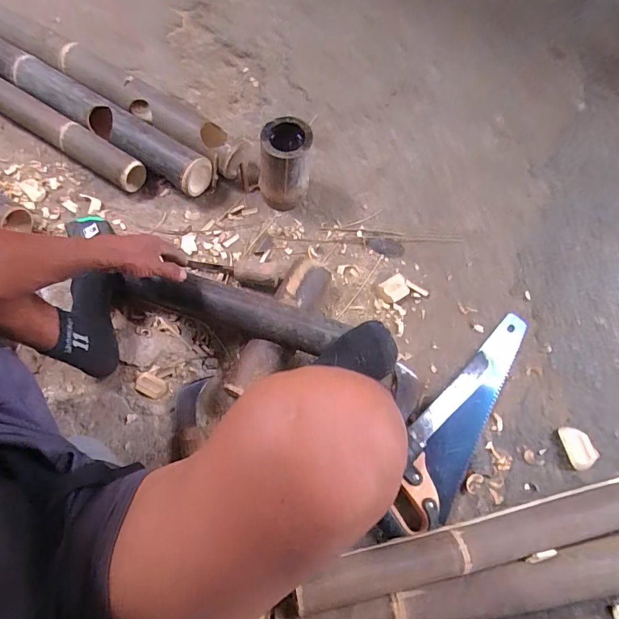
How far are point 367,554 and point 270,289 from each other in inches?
17.64

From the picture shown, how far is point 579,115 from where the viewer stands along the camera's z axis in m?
0.959

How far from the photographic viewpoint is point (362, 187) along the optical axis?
35.36 inches

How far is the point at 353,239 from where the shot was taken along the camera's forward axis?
33.11 inches

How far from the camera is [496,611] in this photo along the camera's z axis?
54.7 centimetres

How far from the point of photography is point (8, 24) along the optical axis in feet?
2.997

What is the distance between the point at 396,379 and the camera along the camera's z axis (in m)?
0.731

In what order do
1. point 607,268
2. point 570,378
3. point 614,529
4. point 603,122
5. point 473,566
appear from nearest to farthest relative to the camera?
point 473,566
point 614,529
point 570,378
point 607,268
point 603,122

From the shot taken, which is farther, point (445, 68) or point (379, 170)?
point (445, 68)

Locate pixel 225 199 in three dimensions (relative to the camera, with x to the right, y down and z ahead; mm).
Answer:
(-179, -227, 847)

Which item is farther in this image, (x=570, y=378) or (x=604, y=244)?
(x=604, y=244)

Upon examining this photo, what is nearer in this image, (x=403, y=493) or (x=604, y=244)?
(x=403, y=493)

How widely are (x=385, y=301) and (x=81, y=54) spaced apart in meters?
0.871

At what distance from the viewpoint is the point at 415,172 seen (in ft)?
2.937

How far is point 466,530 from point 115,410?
574 millimetres

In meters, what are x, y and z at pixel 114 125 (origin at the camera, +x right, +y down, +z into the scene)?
(-0.387, -0.361, 0.788)

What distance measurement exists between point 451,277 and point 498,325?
0.403ft

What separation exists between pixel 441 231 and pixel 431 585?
2.043 ft

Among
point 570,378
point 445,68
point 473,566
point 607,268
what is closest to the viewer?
point 473,566

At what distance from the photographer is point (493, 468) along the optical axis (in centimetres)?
69.1

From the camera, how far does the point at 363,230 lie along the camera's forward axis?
853 mm

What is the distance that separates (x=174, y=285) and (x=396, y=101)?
2.268 feet

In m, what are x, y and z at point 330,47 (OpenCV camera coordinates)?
(0.037, -0.562, 0.927)
